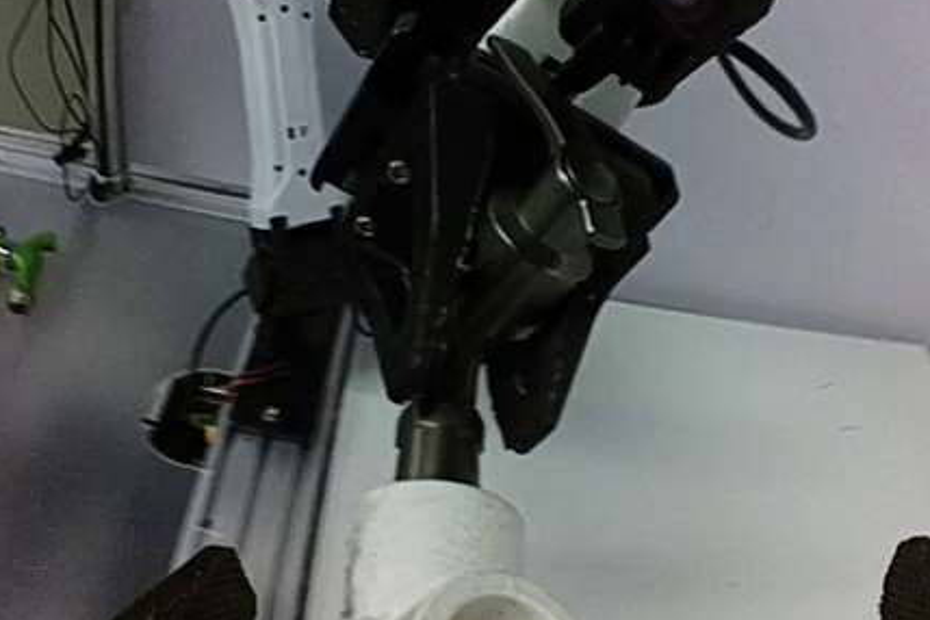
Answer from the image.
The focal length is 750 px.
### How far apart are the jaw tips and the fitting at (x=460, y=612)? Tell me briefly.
Roughly 2.2 centimeters.

